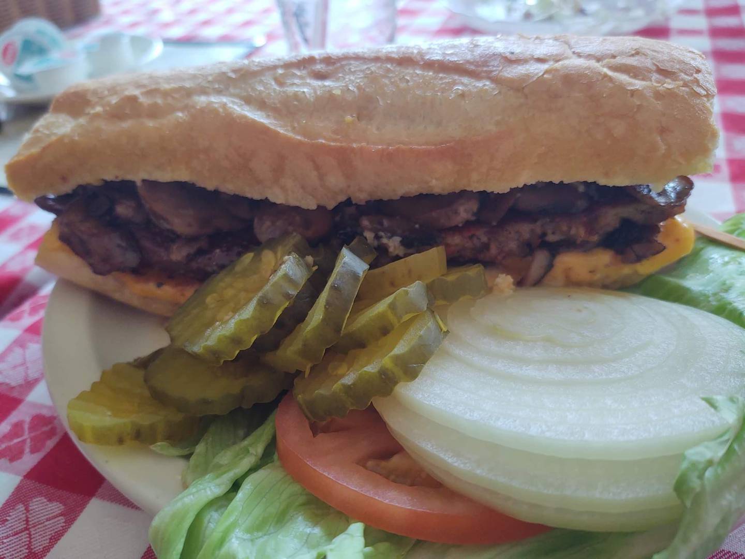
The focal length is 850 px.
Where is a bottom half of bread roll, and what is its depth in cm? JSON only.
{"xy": [470, 230], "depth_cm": 24.4}
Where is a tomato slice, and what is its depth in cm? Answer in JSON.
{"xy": [375, 489], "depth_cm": 19.3}
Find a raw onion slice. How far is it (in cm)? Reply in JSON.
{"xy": [538, 469], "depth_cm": 18.3}
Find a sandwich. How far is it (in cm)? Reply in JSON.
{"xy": [376, 162], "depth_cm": 23.0}
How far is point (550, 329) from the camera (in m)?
0.21
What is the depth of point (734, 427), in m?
0.18
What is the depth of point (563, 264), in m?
0.25
